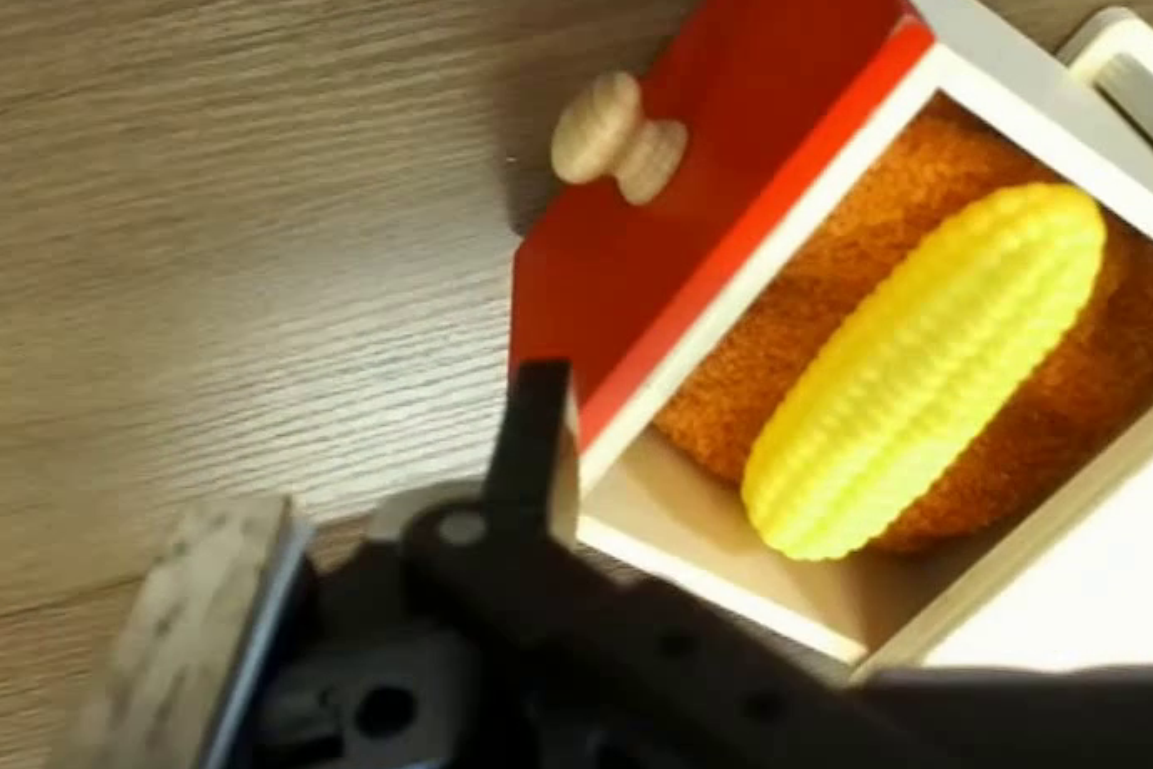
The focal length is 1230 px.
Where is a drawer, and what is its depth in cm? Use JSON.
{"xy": [1133, 574], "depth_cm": 23.4}
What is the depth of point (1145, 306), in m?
0.248
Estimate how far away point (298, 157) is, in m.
0.282
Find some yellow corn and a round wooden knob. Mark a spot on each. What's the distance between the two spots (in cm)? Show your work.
Yellow corn: pixel (918, 368), depth ≈ 22.8 cm
Round wooden knob: pixel (607, 142), depth ≈ 24.5 cm
Gap in the image plane ≈ 7.4 cm
Depth gap = 24.5 - 22.8 = 1.7 cm
Distance = √(gap in the image plane² + depth gap²) = √(7.4² + 1.7²) = 7.6 cm
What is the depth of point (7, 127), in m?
0.268
